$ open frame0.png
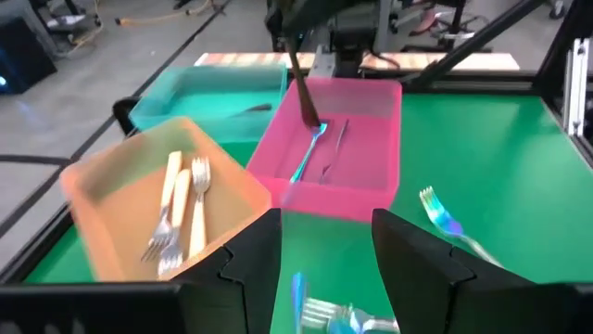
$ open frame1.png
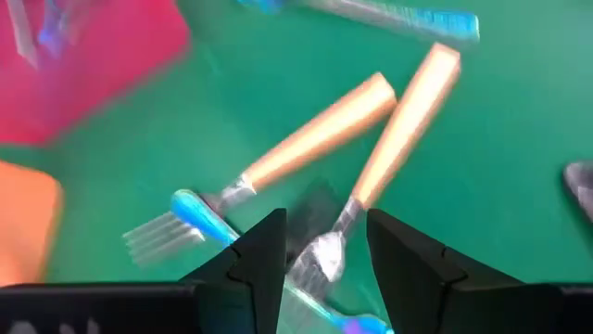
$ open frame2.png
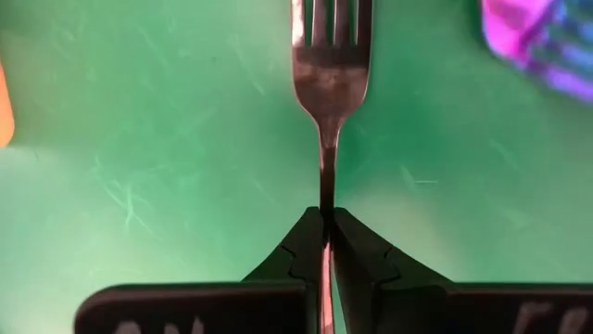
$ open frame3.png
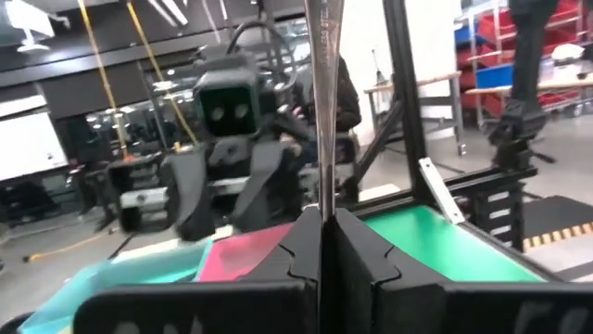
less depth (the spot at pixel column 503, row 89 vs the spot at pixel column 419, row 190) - The spot at pixel column 419, row 190
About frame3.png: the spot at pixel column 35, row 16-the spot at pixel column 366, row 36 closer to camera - The spot at pixel column 35, row 16
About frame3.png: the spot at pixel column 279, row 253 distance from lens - 0.07 meters
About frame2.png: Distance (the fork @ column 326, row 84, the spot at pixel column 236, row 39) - 0.04 meters
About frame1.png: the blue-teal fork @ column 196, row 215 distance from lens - 0.21 meters
